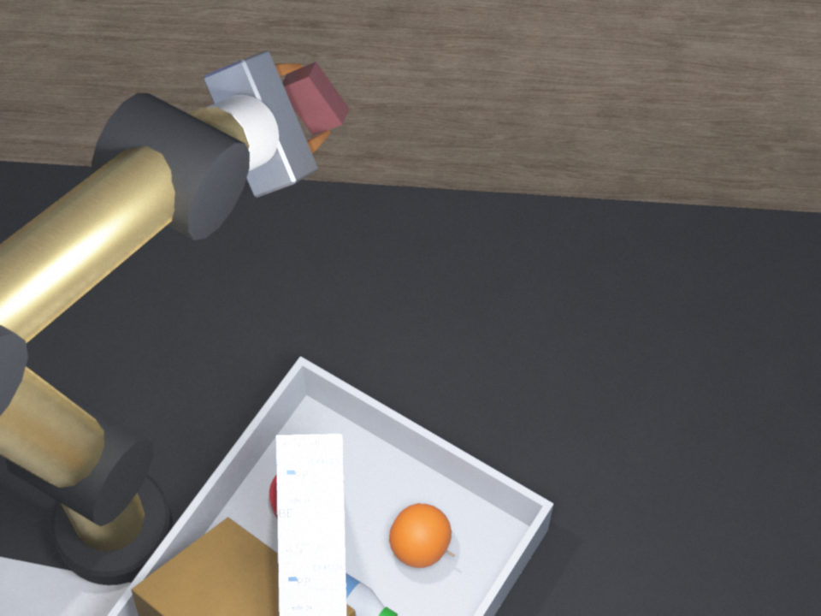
Prompt: How far into the scene is the block @ (315, 98), counting from the camera? (Unit: centimetres) Number only.
Response: 153

Prompt: Pixel (246, 107) — depth? (Unit: centimetres) Number only.
Response: 140

Prompt: What's the range from the camera to pixel (486, 498)? (Unit: centimetres) Number only.
Response: 163

Prompt: What's the distance between the block @ (315, 98) and pixel (447, 53)? (Unit: centimetres) Number only.
Response: 117

Prompt: So how much further back is pixel (505, 6) than pixel (132, 610), then? (Unit: centimetres) Number only.
Response: 118

Prompt: Tell me which of pixel (143, 535) and pixel (480, 137) sits nearer to the lens.
Response: pixel (143, 535)

Prompt: What's the range from the camera to pixel (447, 53)? (Unit: centimetres) Number only.
Response: 267

Prompt: How long would a straight line from pixel (143, 535) to pixel (486, 498) be? (Unit: centimetres) Number only.
Response: 35

